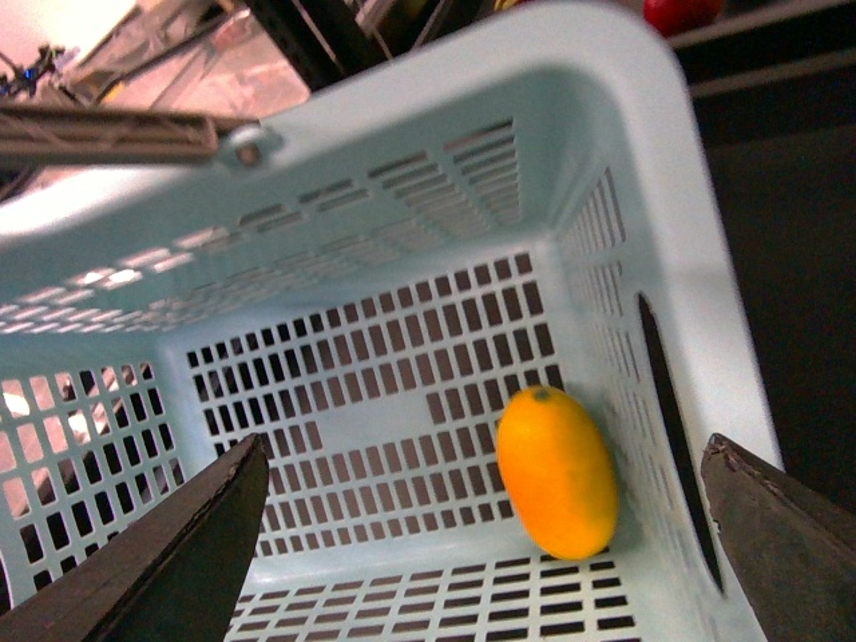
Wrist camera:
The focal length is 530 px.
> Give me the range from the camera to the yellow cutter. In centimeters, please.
There isn't a yellow cutter in this view.
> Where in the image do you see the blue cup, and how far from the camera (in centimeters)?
I can't answer that: there isn't a blue cup in the photo.
